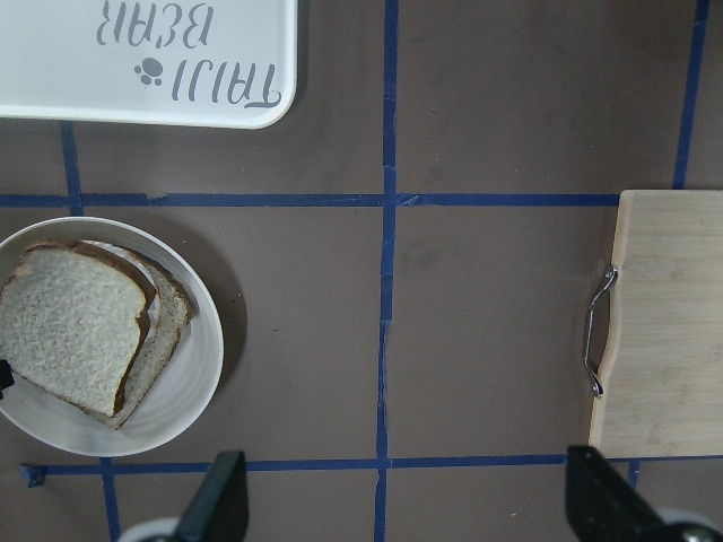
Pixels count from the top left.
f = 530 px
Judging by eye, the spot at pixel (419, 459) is 47.9cm from the camera.
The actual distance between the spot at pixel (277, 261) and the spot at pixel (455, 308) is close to 15.5cm.
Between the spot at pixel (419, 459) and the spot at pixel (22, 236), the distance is 37.5cm.
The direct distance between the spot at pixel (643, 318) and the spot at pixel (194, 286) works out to 37.0cm.
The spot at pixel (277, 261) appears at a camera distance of 43.0cm.
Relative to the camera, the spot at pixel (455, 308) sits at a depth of 44.7cm.
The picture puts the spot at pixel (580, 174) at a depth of 42.4cm.
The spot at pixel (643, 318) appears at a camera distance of 44.0cm.
